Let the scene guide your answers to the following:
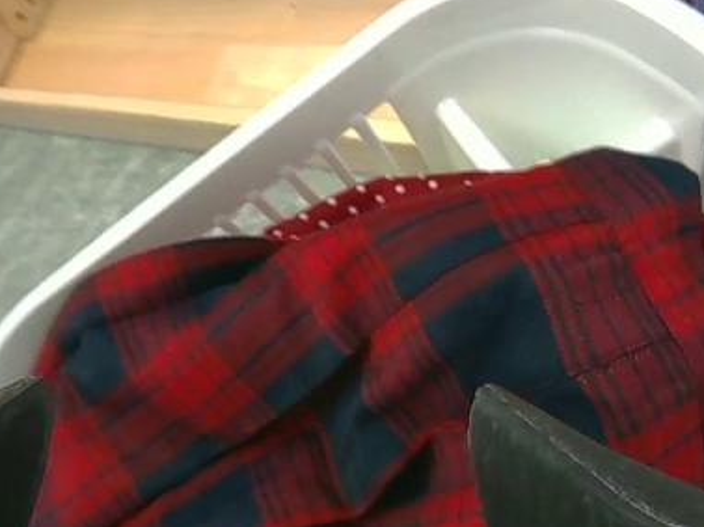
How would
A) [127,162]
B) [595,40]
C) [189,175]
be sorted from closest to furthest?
[595,40]
[189,175]
[127,162]

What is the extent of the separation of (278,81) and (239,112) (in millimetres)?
76

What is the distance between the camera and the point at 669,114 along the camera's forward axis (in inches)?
12.68

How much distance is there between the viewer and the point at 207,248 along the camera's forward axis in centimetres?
31.5

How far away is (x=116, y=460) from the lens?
0.313 metres

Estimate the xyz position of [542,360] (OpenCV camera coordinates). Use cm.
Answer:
(6.1, 3.2, 24.2)

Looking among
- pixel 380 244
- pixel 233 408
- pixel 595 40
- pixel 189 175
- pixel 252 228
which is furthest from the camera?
pixel 252 228

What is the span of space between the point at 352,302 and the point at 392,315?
0.64 inches

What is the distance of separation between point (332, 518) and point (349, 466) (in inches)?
0.86

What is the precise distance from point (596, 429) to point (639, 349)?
0.029 m

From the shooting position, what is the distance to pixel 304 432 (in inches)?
12.13

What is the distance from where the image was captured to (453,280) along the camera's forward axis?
0.257 metres

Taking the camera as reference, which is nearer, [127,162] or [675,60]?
[675,60]

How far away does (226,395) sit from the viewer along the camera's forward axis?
295 mm

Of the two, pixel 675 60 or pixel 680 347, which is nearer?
pixel 680 347

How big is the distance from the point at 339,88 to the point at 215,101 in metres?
0.272

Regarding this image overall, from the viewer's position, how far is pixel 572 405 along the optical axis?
0.237 metres

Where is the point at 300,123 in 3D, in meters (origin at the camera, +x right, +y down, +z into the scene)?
(-0.026, -0.069, 0.368)

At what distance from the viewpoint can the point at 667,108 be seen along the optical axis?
0.321 m

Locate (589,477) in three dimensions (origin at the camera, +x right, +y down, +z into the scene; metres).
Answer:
(0.030, 0.028, 0.096)

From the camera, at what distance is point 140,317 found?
1.029 ft

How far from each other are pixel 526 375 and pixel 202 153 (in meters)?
0.411

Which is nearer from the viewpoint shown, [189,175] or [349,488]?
[349,488]
